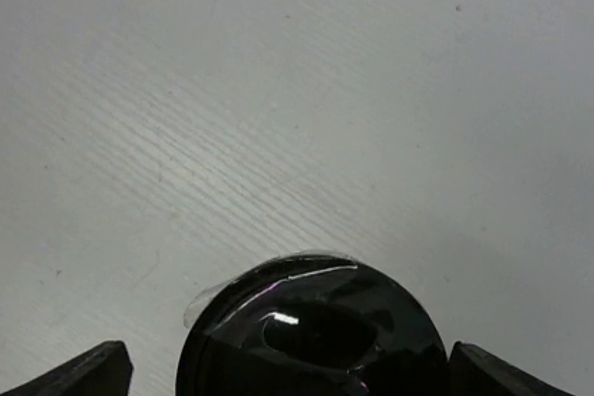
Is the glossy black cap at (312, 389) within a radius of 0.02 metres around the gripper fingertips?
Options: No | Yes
No
